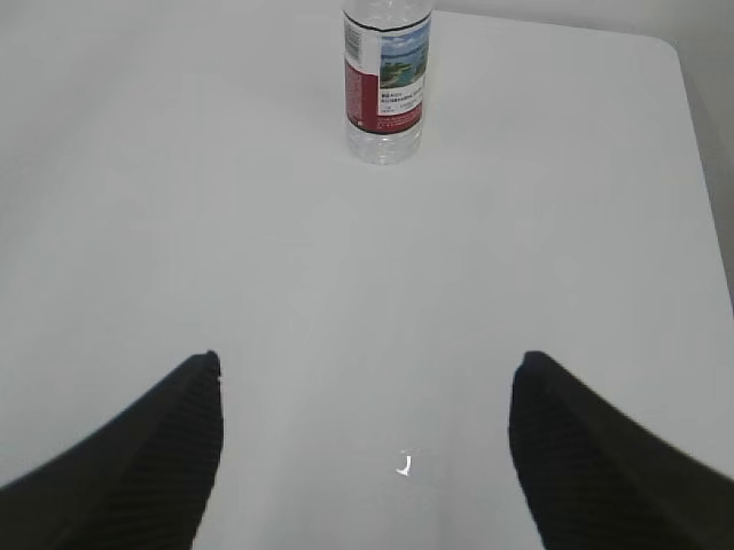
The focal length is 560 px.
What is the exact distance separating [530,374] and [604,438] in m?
0.025

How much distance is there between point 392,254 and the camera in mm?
411

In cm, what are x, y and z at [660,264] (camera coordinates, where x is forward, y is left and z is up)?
(40.9, -20.9, -0.7)

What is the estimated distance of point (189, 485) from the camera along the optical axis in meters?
0.097

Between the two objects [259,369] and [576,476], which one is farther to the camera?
[259,369]

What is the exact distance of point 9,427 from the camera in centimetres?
33.2

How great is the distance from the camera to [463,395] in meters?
0.346

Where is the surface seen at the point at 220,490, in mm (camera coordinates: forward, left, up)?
(311, 82, -130)

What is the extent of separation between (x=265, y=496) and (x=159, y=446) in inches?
9.80

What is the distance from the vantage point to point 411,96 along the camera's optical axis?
417 millimetres

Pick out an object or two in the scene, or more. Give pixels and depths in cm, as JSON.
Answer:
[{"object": "bottle", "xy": [388, 84], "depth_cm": 40.1}]

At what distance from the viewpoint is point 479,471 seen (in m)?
0.319

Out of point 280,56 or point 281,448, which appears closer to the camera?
point 281,448

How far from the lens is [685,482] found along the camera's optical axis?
0.072 meters

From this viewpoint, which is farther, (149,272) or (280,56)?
(280,56)

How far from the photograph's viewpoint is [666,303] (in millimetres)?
389

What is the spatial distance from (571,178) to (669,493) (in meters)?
0.421

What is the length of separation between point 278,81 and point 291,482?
14.28 inches
